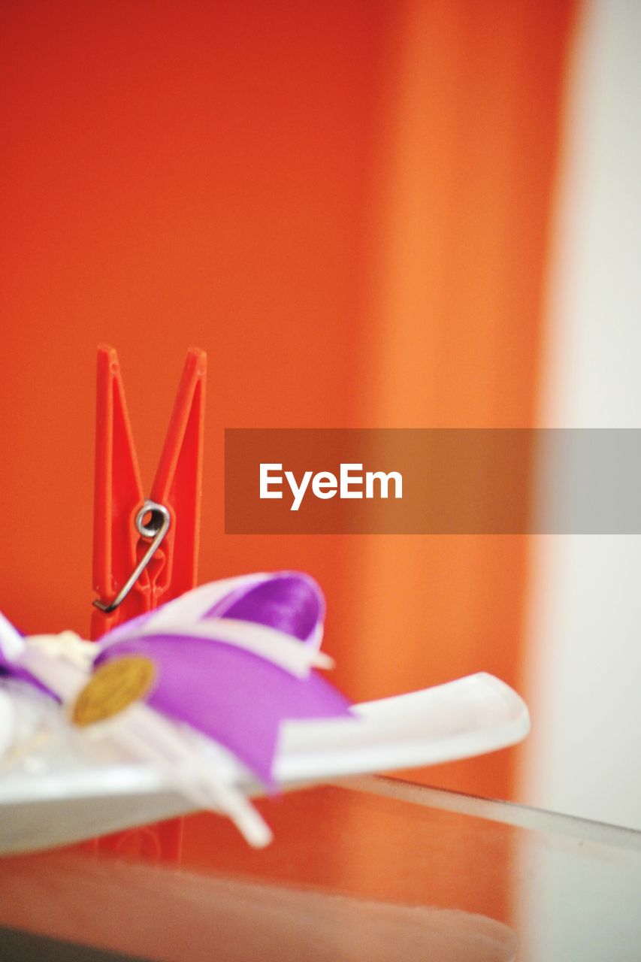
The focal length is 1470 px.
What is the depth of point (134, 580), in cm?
25.4
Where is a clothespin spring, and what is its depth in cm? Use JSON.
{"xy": [144, 531], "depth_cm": 25.8}
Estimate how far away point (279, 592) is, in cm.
21.5
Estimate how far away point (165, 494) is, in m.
0.261
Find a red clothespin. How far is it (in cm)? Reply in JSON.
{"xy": [146, 525], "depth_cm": 26.1}
